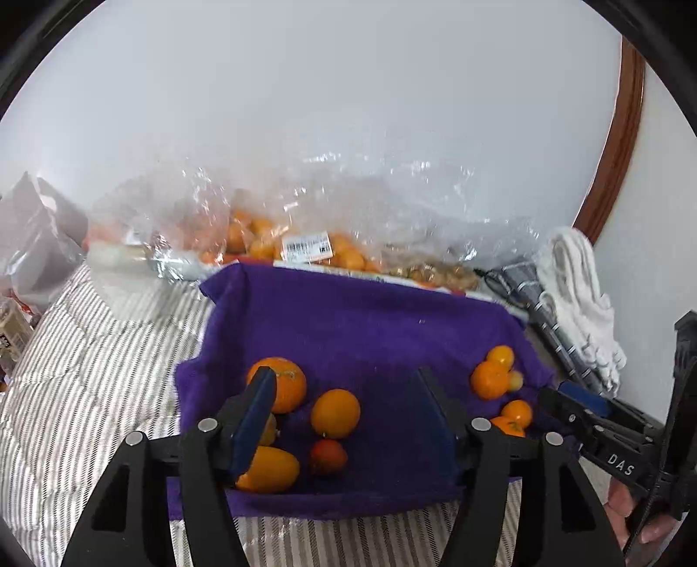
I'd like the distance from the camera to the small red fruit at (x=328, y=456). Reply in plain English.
Close to 14.3 cm.
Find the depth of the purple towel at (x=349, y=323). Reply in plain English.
Maybe 26.5 cm.
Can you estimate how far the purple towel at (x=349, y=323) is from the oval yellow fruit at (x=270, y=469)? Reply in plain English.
Straight line: 16.6 cm.
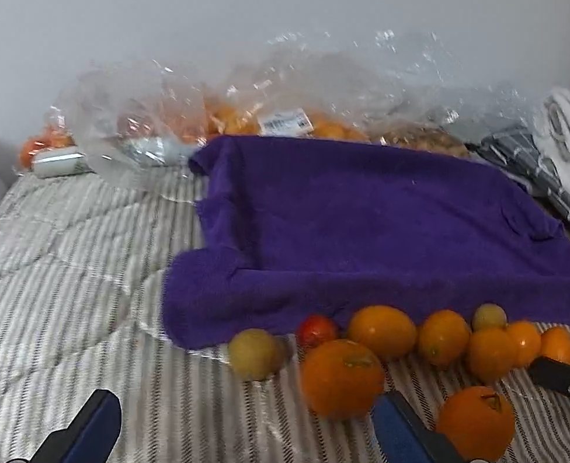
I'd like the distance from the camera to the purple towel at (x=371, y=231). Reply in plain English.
Close to 29.0 cm.
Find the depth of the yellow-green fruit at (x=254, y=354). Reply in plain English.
Maybe 16.5 cm.
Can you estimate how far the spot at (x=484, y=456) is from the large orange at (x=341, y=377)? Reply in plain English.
Straight line: 8.1 cm.
